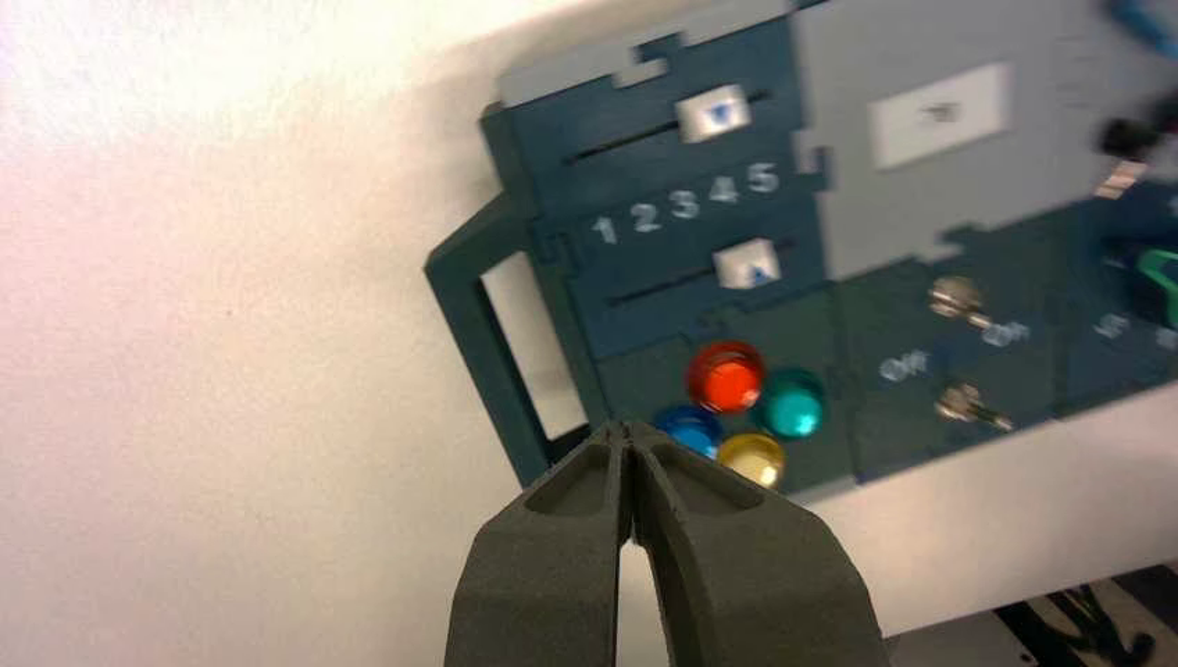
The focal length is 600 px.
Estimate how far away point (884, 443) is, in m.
0.276
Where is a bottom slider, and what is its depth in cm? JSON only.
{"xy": [746, 264], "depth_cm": 22.7}
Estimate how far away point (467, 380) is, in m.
0.330
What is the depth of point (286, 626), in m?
0.392
